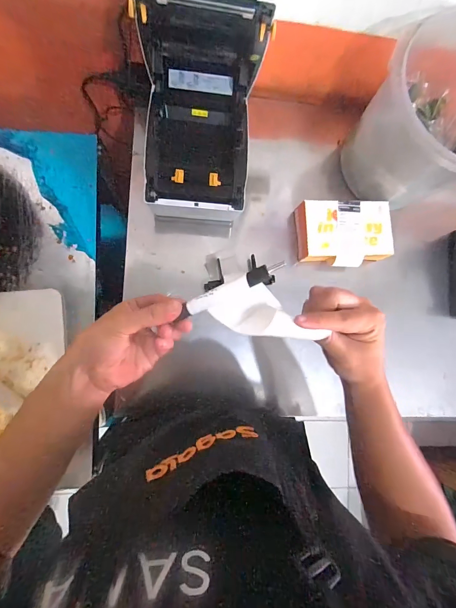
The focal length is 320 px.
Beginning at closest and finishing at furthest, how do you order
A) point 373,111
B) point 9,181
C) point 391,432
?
point 391,432
point 373,111
point 9,181

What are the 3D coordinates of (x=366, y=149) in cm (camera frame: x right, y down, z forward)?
(24.8, -27.6, 56.4)

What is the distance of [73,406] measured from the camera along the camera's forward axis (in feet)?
1.048

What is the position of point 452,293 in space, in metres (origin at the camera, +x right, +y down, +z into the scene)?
(0.494, -0.024, 0.690)

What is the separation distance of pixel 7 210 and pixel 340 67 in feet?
2.188

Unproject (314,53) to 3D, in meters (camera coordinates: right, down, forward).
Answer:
(0.162, -0.466, 0.591)

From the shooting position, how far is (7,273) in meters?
0.580

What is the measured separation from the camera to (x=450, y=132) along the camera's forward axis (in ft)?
1.972

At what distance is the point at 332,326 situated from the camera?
0.299 metres

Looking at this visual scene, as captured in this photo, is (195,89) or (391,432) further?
(195,89)

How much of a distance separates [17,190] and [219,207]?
0.368 m

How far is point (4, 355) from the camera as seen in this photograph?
0.558 meters

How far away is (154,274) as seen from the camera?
0.609 m

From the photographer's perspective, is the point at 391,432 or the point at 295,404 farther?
the point at 295,404

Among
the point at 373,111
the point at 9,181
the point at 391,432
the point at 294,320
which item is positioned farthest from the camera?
the point at 9,181

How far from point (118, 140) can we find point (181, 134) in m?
0.266

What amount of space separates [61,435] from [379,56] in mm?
753

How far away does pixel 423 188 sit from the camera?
579 millimetres

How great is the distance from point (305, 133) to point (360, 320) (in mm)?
542

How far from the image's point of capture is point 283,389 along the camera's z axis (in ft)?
2.162

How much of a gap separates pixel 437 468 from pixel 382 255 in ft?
3.920

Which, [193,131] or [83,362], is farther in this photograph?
[193,131]

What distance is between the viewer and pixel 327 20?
20.18 inches
